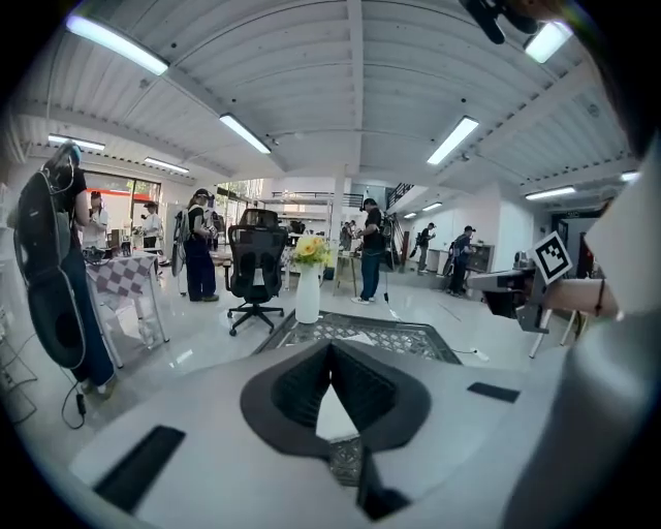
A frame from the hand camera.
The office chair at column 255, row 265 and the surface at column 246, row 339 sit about 0.74 metres from each other.
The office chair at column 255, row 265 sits 1.31 metres from the camera.
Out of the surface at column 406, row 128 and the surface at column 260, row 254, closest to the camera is the surface at column 260, row 254.
